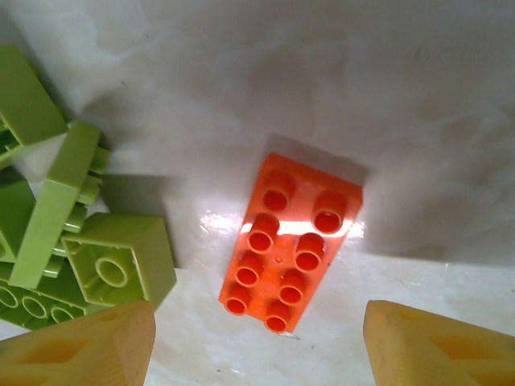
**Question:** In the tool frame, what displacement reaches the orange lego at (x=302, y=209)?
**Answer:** 13mm right, 27mm up and 16mm forward

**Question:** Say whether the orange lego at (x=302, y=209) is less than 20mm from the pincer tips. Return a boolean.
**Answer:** false

